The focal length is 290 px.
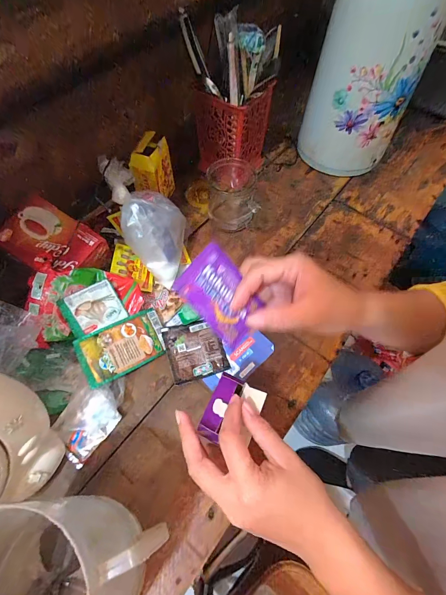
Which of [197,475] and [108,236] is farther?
[108,236]

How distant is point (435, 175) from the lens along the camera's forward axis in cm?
52.9

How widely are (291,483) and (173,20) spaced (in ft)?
1.756

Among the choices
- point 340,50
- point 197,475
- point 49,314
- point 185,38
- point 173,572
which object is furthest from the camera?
point 340,50

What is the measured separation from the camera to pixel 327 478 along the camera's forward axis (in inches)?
40.53

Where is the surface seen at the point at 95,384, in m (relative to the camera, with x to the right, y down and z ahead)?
(-0.146, 0.100, 0.332)

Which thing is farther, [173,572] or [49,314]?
[49,314]

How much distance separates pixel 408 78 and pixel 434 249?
88.0cm

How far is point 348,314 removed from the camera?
250 millimetres

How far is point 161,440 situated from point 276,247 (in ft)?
1.055

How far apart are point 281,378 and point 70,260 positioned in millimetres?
311

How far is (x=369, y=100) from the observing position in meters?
0.421

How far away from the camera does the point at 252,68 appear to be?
389 millimetres

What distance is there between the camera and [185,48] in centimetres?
40.1

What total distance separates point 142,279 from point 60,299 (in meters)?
0.108

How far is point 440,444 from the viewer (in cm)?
28.6

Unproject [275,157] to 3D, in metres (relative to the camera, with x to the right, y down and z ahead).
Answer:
(0.102, -0.271, 0.562)

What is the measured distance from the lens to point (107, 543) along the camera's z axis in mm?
206

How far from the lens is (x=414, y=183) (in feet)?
1.727

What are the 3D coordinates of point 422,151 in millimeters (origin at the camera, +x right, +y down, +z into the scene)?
(389, -285, 565)

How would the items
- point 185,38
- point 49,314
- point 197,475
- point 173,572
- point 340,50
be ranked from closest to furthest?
point 197,475 < point 173,572 < point 49,314 < point 185,38 < point 340,50

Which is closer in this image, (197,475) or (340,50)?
(197,475)

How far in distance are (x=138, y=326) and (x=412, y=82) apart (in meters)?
0.512
